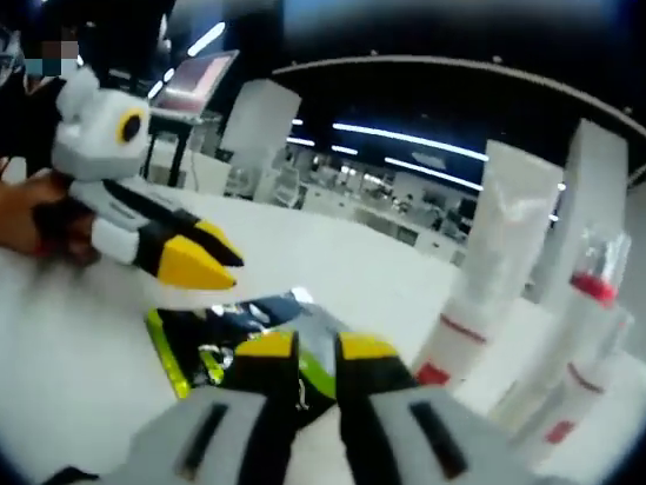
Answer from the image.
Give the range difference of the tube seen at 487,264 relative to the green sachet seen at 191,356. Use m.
-0.031 m
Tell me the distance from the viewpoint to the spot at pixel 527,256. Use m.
0.112 m
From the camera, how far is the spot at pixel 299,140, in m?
5.468 m
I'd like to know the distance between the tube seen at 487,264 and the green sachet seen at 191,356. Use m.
0.169 m
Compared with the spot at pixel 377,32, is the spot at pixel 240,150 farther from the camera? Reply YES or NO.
YES
